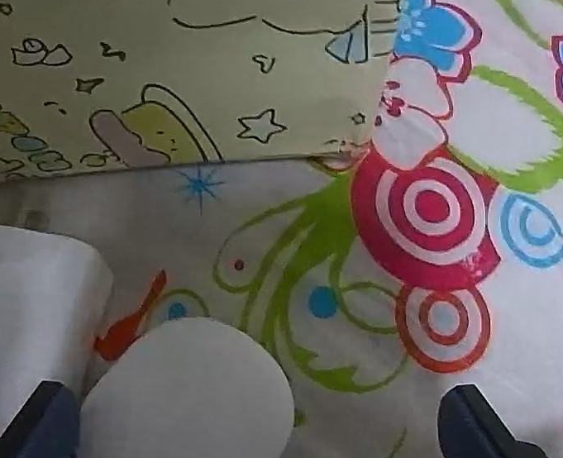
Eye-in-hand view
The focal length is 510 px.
estimated depth of the spot at pixel [226, 379]: 0.12 m
estimated depth of the white rounded case at [188, 422]: 0.11 m
estimated depth of the spot at pixel [249, 256]: 0.15 m
estimated depth of the spot at pixel [522, 342]: 0.14 m
estimated depth of the spot at pixel [399, 110]: 0.18 m
estimated depth of the spot at pixel [252, 285]: 0.15 m
farthest of the spot at pixel [195, 193] and the spot at pixel [530, 18]: the spot at pixel [530, 18]
range the white rounded case at [188, 422] to the spot at pixel [522, 342]: 0.10 m
